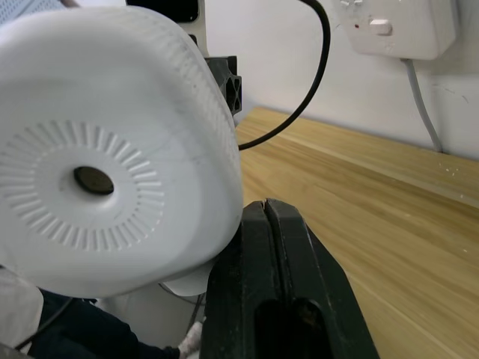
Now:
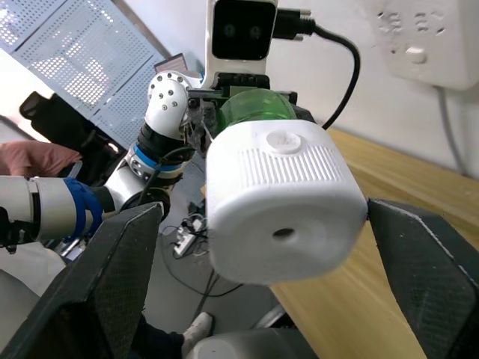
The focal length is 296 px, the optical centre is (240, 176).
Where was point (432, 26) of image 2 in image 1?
out of view
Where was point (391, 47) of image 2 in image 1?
[354, 21]
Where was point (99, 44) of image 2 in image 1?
hidden
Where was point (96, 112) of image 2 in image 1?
hidden
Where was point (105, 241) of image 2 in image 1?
on the gripper
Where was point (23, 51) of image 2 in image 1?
out of view
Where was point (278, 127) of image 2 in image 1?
moved
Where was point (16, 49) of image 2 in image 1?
out of view
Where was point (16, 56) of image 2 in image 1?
out of view
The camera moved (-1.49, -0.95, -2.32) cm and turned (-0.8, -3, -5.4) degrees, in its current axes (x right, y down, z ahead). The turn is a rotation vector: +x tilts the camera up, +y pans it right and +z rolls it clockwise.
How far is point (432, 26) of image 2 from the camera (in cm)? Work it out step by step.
Match in image 1: out of view, so can't triangulate
Estimated depth: about 24.0 cm
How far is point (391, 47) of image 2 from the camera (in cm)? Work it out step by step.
Match in image 1: (354, 21)
Lens distortion: small
With the camera's turn undone = (354, 21) rotated by (0.8, 3, 5.4) degrees = (388, 25)
Parallax in y = 25 - 47 = -22 px
Pixels from centre = 25 - 176 = -151 px
Depth = (focal length * move down - pixels from centre * move ahead) / parallax = (296 * (-0.95) - (-151) * (-2.32)) / (-22) = (-281.2 - 350.32) / (-22) = -631.52 / (-22) = 28.7 cm
